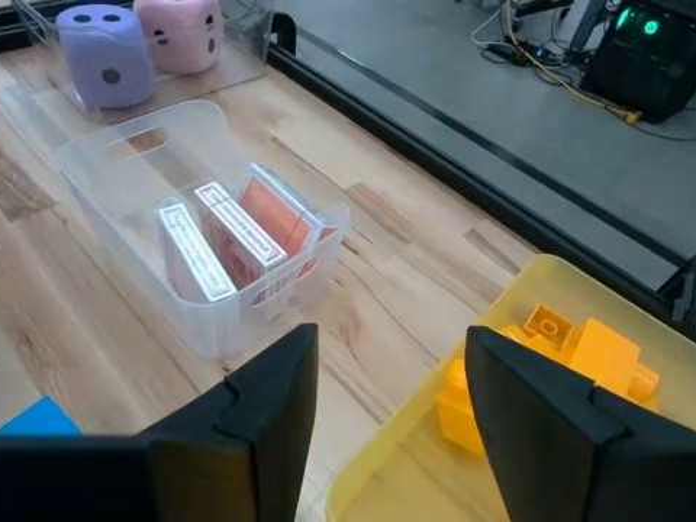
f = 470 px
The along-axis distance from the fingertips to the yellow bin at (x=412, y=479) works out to 14 cm.
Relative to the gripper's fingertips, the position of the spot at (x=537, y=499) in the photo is lower.
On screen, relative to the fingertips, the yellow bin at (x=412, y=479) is lower.
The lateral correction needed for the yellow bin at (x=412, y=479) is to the right.
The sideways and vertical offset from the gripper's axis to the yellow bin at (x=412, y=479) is 3 cm to the right and 18 cm down.
